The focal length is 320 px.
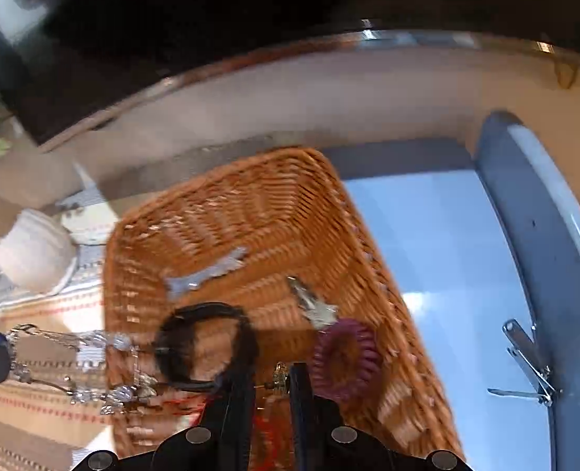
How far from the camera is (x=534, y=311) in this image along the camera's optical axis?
19.6 centimetres

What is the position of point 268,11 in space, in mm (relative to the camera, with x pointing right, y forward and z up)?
(-9, 138, 117)

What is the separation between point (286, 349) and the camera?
0.696ft

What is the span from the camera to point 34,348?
288mm

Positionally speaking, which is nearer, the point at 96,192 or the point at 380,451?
the point at 380,451

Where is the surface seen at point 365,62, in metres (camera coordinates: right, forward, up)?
(0.070, 0.262, 0.162)

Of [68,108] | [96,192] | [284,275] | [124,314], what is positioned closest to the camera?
[68,108]

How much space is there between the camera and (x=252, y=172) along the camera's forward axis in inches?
10.20

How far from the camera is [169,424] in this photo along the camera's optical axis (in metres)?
0.181

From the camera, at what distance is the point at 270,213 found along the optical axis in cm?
28.3

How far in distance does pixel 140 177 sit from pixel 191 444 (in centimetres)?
34.6

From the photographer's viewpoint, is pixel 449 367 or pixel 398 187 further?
pixel 398 187

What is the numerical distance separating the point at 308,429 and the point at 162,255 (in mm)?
233

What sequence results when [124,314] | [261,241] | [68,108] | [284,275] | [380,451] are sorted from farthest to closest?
[261,241] → [284,275] → [124,314] → [68,108] → [380,451]

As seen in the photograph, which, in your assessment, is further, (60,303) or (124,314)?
(60,303)

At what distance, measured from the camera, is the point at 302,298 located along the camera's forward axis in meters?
0.229

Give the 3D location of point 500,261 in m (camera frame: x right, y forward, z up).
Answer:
(0.176, 0.228, -0.015)

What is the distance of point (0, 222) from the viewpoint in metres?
0.243

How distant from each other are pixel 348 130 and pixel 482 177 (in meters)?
0.146

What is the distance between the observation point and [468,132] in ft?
1.028

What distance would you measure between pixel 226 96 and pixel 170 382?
0.843 ft

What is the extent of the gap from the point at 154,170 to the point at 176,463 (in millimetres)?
345

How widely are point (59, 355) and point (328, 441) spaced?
0.344 meters
